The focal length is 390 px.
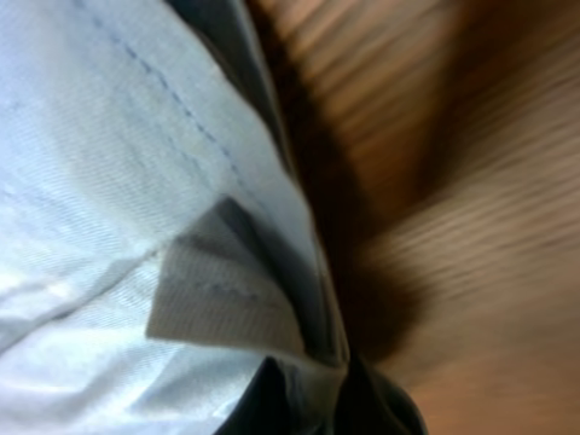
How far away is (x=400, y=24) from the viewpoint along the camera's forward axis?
0.217 feet

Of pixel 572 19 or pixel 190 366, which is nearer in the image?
pixel 572 19

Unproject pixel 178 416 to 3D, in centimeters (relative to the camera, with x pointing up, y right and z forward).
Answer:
(-7.1, -4.0, 14.1)

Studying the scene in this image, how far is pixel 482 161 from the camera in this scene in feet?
0.248

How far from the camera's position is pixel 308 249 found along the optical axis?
0.301ft

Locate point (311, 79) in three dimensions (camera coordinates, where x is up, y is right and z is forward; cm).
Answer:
(2.7, 0.4, 7.7)

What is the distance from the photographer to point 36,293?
14.0cm

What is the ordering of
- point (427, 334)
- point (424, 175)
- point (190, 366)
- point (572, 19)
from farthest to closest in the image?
point (190, 366) → point (427, 334) → point (424, 175) → point (572, 19)

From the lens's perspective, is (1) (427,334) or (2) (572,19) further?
(1) (427,334)

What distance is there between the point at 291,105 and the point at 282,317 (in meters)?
0.049

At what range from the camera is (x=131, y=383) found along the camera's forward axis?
14.6cm

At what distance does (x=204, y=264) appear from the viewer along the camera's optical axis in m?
0.102

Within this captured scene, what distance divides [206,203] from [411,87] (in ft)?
0.180

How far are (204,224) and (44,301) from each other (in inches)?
3.22

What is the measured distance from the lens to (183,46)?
0.079m

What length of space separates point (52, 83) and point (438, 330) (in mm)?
116

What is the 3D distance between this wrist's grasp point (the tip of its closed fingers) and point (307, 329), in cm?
0.7

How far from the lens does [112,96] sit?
0.090 metres

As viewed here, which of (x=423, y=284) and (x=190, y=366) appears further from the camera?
(x=190, y=366)

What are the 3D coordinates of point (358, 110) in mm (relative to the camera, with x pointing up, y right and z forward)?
(21, 14, 78)

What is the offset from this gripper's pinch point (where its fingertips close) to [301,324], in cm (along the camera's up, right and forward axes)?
(0.8, -0.2, 0.2)

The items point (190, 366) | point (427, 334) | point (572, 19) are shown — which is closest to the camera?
point (572, 19)

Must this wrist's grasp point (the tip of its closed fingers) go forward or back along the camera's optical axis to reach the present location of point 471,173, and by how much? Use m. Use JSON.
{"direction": "back", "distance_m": 0.017}

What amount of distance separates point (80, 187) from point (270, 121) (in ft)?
0.192

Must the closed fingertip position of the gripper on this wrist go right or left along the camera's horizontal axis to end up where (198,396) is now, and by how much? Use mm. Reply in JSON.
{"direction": "left", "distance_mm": 36}

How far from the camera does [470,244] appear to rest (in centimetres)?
8.8
